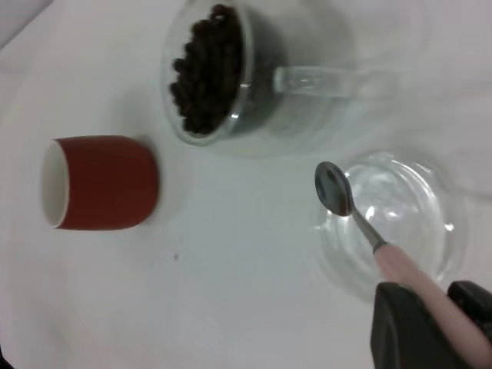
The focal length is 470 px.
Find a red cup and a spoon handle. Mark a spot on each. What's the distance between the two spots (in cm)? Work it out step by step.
Red cup: pixel (100, 180), depth ~ 41.3 cm
Spoon handle: pixel (460, 340), depth ~ 11.5 cm
Gap across the image ~ 18.3 cm
Depth gap = 41.3 - 11.5 = 29.8 cm
Total distance = sqrt(gap across the image**2 + depth gap**2) = sqrt(18.3**2 + 29.8**2) = 35.0 cm
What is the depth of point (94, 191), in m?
0.410
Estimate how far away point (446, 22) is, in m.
0.243
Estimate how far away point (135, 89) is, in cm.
49.1
